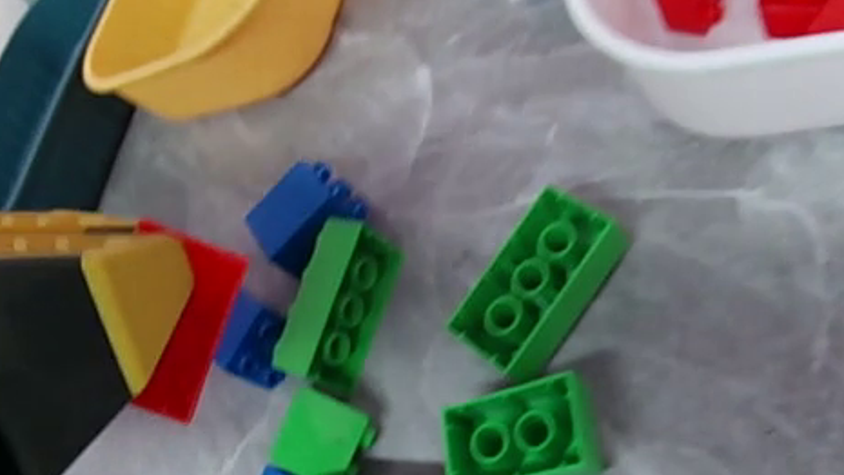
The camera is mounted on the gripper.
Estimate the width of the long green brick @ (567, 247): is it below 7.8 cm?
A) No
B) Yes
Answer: B
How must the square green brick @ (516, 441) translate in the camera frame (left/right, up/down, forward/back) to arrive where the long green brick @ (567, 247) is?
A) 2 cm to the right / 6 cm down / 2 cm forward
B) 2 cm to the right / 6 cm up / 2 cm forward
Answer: B
